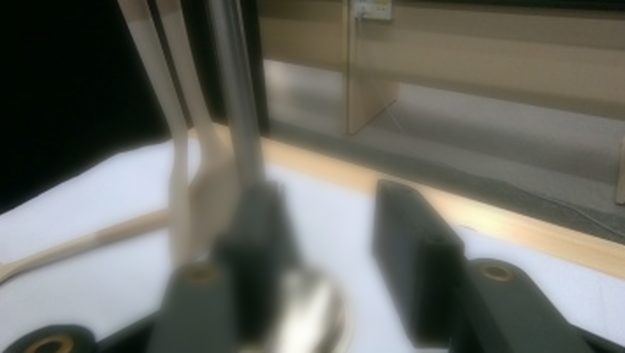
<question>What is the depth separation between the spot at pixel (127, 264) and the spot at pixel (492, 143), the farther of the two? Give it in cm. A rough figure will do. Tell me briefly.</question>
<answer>143 cm.</answer>
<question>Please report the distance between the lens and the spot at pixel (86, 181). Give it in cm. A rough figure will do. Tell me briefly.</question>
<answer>The camera is 57 cm from the spot at pixel (86, 181).</answer>
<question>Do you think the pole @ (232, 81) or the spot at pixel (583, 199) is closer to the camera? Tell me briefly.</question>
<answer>It's the pole @ (232, 81).</answer>
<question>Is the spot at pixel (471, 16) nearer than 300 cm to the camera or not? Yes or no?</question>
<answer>Yes</answer>
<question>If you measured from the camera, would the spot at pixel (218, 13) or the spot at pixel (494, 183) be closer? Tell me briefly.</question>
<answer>The spot at pixel (218, 13) is nearer.</answer>
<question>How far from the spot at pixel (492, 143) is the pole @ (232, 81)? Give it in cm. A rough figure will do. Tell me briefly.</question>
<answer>It's about 186 cm.</answer>
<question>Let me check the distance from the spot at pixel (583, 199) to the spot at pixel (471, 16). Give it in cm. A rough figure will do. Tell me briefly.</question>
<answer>Looks like 81 cm.</answer>
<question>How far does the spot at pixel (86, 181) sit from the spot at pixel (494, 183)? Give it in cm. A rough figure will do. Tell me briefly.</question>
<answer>Best guess: 150 cm.</answer>
